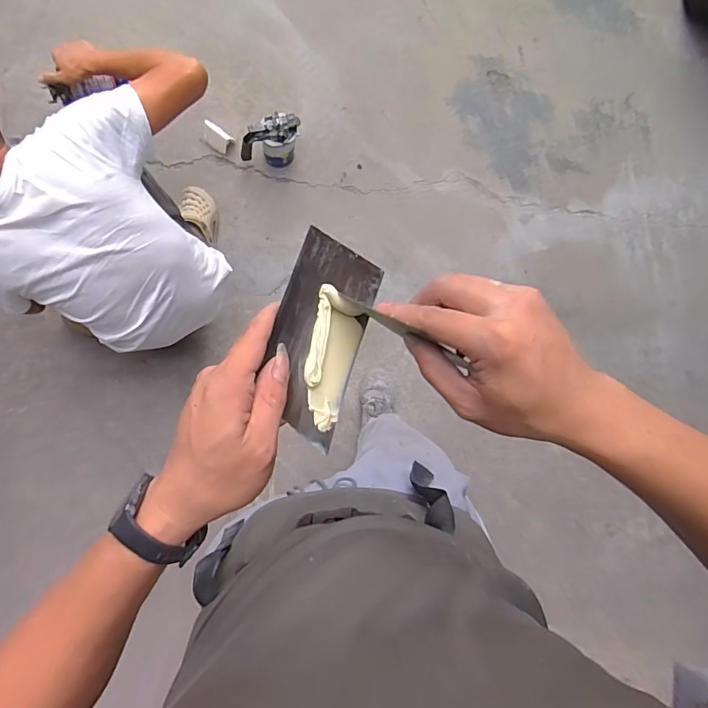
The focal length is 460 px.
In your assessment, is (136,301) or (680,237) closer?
(136,301)

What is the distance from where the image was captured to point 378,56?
4.977 feet

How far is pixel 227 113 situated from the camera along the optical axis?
1456 millimetres

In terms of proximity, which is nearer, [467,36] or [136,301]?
[136,301]

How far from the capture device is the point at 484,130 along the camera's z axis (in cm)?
154.0

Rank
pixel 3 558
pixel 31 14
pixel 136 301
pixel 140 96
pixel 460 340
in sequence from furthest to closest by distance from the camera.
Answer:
pixel 31 14 → pixel 3 558 → pixel 136 301 → pixel 140 96 → pixel 460 340

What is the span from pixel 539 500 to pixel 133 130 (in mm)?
1470

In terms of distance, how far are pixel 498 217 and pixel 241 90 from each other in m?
0.952

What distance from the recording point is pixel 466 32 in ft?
5.140

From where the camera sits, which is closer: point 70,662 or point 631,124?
point 70,662

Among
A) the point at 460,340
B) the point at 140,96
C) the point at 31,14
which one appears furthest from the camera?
the point at 31,14

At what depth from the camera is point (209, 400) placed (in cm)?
27.4

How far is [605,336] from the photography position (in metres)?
1.578

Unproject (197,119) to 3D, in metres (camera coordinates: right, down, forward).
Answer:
(-0.517, -0.772, 1.442)

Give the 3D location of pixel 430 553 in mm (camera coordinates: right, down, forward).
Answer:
(58, 154, 374)

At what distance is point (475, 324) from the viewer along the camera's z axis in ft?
0.891

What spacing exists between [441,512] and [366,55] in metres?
1.581

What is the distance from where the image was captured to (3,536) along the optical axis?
3.865 ft

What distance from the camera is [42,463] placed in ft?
4.086

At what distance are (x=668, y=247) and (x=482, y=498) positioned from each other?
1038mm

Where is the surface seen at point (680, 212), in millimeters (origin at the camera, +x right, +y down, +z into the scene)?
(1082, -478, 1605)

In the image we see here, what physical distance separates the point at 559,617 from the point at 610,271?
106.8cm

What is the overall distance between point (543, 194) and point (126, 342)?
140.1 centimetres
